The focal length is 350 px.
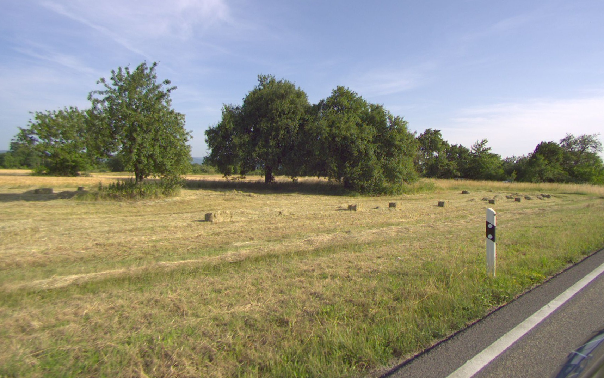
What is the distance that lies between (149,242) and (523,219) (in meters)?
16.0

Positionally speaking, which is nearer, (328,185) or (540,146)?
(328,185)

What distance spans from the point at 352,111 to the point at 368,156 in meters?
5.10

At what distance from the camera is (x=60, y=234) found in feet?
30.8

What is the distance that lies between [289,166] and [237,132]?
20.5ft

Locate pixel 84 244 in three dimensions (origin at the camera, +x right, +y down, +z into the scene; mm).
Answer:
(-5198, 1262, 8398)

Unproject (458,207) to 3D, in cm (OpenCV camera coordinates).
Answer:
(970, 110, 2175)

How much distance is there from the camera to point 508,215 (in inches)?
717

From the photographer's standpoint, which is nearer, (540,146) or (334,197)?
(334,197)

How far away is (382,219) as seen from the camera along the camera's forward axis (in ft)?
48.4

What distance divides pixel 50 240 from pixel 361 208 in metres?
13.2

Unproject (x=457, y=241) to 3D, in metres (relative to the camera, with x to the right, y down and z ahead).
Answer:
(4.15, 1.35, 9.38)

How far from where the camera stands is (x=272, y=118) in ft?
115

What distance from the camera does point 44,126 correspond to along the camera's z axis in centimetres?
5015

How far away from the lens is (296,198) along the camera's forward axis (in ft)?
83.5

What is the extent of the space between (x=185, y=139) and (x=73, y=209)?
258 inches

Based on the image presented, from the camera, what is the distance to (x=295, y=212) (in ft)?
50.6

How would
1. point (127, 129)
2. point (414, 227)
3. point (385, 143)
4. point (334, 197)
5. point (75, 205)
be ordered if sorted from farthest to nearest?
point (385, 143) > point (334, 197) > point (127, 129) > point (75, 205) > point (414, 227)

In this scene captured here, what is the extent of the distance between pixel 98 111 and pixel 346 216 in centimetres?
1279

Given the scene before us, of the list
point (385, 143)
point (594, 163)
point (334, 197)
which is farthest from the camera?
point (594, 163)

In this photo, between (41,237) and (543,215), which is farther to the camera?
(543,215)

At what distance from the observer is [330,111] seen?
32362 mm

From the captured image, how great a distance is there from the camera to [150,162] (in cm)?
1999
